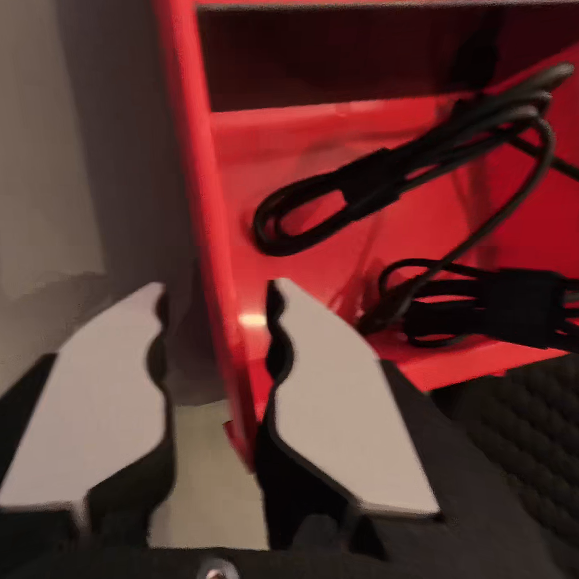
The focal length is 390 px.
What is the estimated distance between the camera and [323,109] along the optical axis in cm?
22.0

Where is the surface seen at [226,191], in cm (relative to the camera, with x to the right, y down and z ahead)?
(-3.5, -5.0, 20.3)

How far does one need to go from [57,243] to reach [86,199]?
0.087ft

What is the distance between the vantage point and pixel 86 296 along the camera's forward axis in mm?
180

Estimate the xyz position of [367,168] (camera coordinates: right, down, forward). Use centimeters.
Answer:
(3.1, -5.2, 18.1)

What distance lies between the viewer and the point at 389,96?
231 mm

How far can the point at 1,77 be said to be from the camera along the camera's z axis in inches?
6.56

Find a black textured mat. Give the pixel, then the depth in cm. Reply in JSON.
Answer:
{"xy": [551, 449], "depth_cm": 26.8}

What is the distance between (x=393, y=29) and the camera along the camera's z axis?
0.153 m

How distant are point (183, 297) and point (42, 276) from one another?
0.230 ft

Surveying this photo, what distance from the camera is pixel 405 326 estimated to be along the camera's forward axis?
0.689 ft

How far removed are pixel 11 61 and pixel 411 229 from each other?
22.6 cm

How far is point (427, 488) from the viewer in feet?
0.224

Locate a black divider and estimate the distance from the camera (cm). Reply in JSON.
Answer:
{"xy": [361, 49], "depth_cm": 16.3}

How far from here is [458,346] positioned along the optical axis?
198 mm
